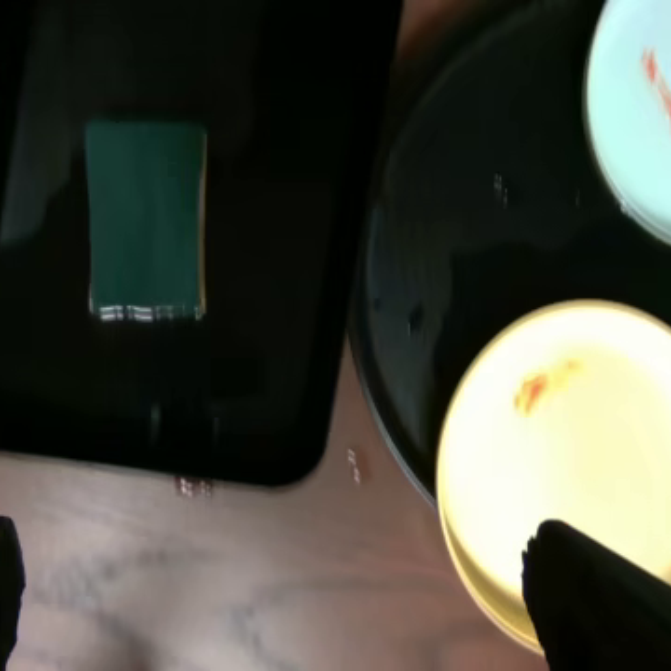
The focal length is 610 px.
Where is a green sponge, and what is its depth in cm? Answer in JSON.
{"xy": [146, 246], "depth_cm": 28.8}
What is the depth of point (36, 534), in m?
0.319
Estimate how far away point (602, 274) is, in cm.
34.9
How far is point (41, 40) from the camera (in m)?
0.303
